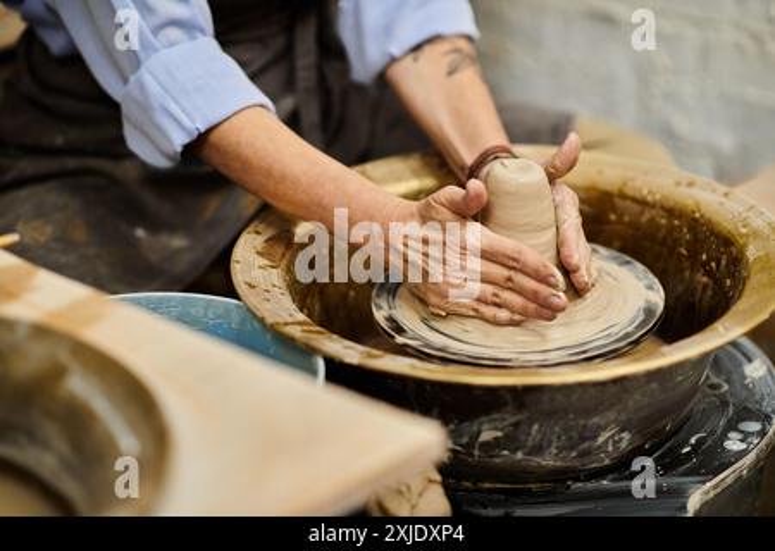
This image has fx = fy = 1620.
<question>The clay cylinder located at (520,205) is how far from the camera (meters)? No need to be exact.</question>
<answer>1.46 meters</answer>
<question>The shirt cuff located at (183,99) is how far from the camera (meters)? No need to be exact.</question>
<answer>1.52 meters</answer>
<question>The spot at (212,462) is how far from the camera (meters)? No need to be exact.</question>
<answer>1.07 meters</answer>
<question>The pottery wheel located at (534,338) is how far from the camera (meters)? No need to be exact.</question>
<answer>1.46 meters</answer>
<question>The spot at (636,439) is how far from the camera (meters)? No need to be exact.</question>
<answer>1.41 meters</answer>
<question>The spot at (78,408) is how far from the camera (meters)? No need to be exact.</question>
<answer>1.21 meters</answer>
